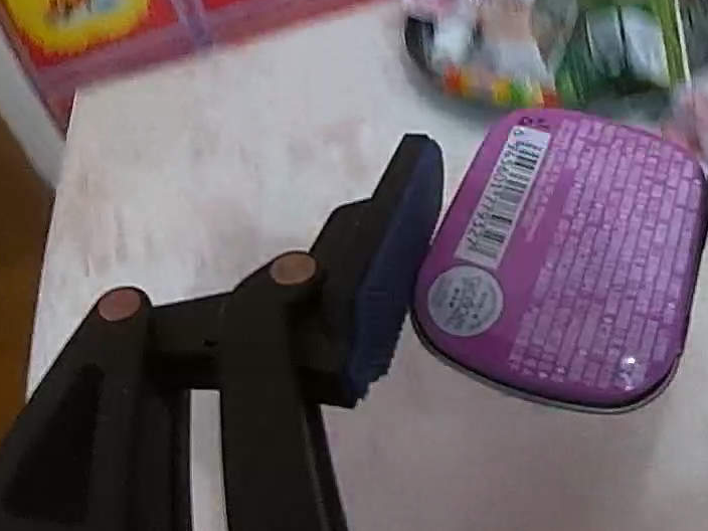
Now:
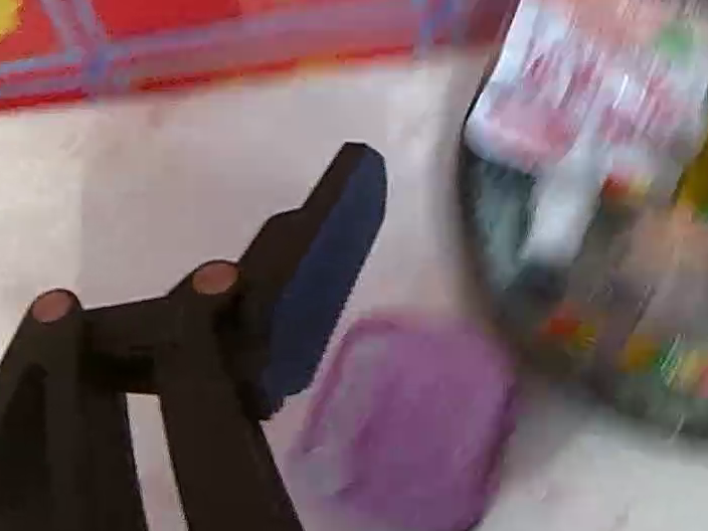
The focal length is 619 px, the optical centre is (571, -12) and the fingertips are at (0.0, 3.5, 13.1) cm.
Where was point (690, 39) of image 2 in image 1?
out of view
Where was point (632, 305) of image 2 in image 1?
[489, 64]
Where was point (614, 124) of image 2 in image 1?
out of view
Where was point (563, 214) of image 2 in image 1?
[452, 34]
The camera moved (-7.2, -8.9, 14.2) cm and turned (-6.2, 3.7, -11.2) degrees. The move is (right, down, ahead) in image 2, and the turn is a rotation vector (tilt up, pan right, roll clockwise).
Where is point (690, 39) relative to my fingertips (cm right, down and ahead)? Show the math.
Same point in image 1: out of view, so can't triangulate
Estimated depth: about 20.3 cm
Right of the camera = (x - centre x) * depth / focal length = (690 - 571) * 20.3 / 619 = 3.9 cm
Down from the camera = (y - centre y) * depth / focal length = (39 - (-12)) * 20.3 / 619 = 1.7 cm
Offset = (right, down, depth) - fingertips = (3.9, 1.7, 20.3) - (0.0, 3.5, 13.1) = (3.9, -1.8, 7.2) cm
Between the fingers? no
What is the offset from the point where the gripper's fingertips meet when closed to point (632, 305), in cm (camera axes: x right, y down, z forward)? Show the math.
Same point in image 1: (489, 64)
Lens distortion: too large to triangulate
Estimated depth: about 14.2 cm
Right of the camera: about 1.6 cm
Down from the camera: about 8.0 cm
Offset = (right, down, depth) - fingertips = (1.6, 8.0, 14.2) - (0.0, 3.5, 13.1) = (1.6, 4.5, 1.1) cm
Between the fingers? no
